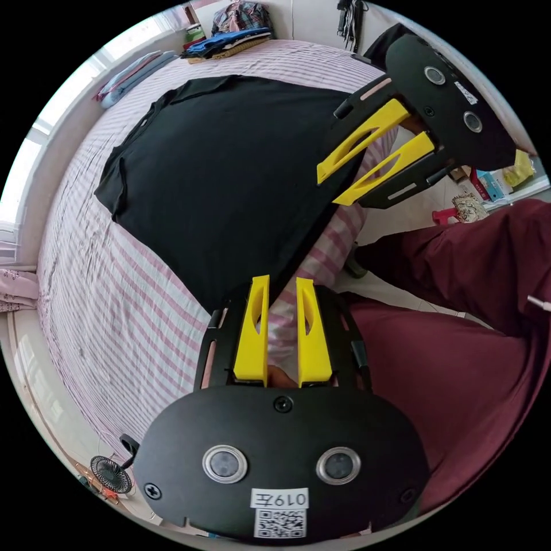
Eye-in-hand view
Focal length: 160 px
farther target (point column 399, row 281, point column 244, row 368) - Point column 399, row 281.
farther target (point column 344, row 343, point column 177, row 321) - Point column 177, row 321.
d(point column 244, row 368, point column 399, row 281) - 18 inches.
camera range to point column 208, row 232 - 9 inches.
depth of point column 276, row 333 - 9 inches.
